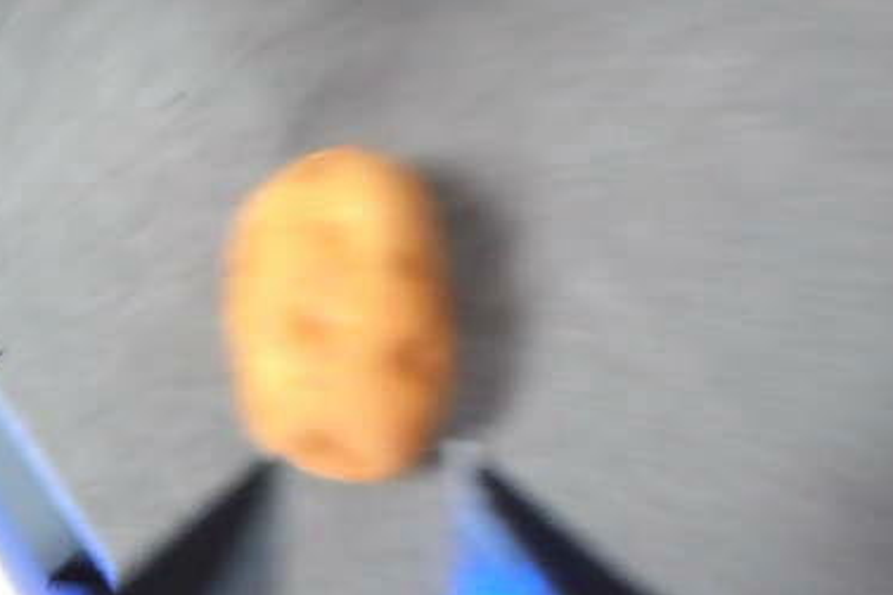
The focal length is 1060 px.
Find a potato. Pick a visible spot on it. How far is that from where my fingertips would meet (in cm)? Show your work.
Where the fingertips would meet: at (380, 480), depth ≈ 13.4 cm
Potato: at (339, 299), depth ≈ 28.5 cm
Forward = object depth - fingertip depth = 28.5 - 13.4 = 15.1 cm
Right of the fingertips ≈ -1.1 cm
Down from the fingertips ≈ -1.9 cm
Distance = √(forward² + right² + down²) = √(15.1² + (-1.1)² + (-1.9)²) = 15.3 cm
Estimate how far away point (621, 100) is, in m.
0.330
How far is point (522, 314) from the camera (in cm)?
32.3
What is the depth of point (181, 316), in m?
0.352
